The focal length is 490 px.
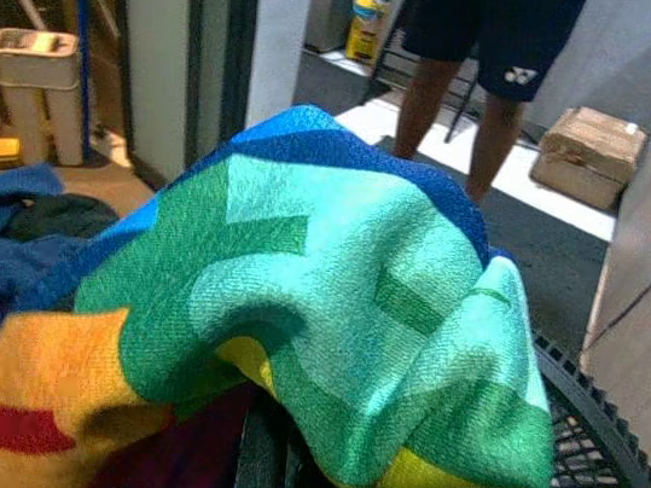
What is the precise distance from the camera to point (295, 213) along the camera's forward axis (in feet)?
0.216

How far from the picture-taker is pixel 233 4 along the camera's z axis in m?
1.019

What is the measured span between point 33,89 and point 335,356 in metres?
1.382

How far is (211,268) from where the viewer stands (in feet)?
0.211

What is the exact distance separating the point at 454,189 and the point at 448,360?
2.7cm

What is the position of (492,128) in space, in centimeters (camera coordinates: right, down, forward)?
(41.4, -28.7, 122.2)

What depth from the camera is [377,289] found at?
0.068 m

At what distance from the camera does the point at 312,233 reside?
0.064 meters

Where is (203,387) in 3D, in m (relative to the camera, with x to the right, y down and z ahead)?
(-0.017, 0.020, 0.068)

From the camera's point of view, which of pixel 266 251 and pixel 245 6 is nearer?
pixel 266 251

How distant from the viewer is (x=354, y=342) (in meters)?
0.065

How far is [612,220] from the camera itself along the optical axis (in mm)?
1686

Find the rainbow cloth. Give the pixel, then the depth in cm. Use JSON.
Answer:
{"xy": [321, 302], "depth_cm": 6.2}

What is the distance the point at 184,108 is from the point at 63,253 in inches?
31.84

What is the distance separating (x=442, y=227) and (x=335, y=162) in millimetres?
19

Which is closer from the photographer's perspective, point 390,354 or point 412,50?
point 390,354

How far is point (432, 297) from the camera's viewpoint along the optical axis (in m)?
0.071

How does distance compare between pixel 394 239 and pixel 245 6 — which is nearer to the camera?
pixel 394 239
